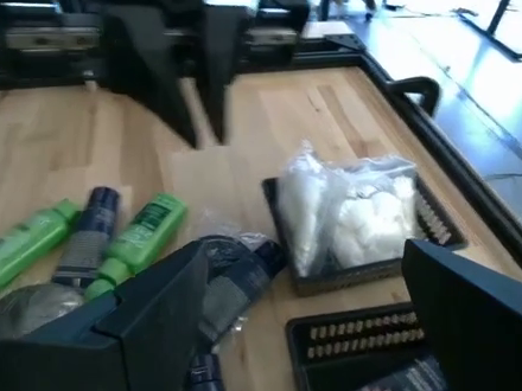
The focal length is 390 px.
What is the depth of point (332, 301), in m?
0.334
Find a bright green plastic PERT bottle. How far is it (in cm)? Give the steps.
Position in the image: (5, 257)
Endpoints: (11, 228), (35, 261)
Span in pixels = sqrt((35 - 11)**2 + (261 - 228)**2) = 41 px
True span ~ 3.6 cm
Depth = focal length * true span / span in pixels = 390 * 3.6 / 41 = 34.2 cm
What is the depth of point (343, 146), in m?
0.491
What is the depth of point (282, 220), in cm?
32.7
